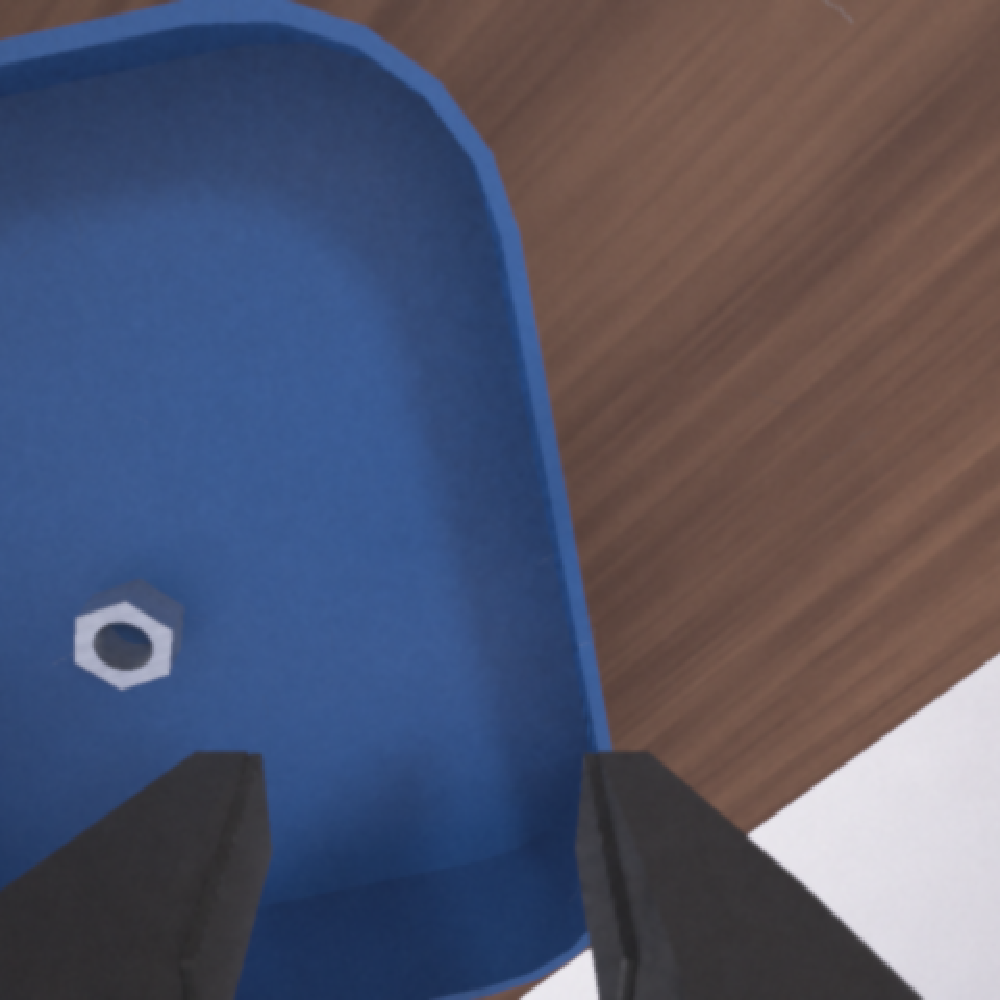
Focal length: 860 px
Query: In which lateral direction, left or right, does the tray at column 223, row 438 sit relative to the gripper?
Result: left
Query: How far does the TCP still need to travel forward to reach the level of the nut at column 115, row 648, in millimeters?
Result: 48 millimeters
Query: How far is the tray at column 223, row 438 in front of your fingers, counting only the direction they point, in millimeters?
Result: 53 millimeters
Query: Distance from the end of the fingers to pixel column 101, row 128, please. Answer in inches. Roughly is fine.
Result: 4 inches
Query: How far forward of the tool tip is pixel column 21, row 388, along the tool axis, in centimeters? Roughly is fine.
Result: 5 centimeters
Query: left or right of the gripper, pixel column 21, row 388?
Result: left
